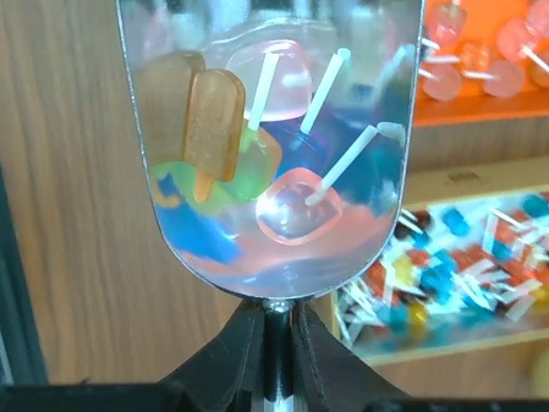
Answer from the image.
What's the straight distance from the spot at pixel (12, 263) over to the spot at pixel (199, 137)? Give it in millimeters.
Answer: 287 millimeters.
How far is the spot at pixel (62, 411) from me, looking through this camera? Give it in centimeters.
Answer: 3.3 centimeters.
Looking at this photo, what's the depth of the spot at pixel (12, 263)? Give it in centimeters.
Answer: 32.8 centimeters.
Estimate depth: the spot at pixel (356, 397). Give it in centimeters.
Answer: 7.2 centimeters.
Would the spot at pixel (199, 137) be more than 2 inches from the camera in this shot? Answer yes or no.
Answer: Yes.
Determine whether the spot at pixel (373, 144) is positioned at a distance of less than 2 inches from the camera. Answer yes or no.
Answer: No.
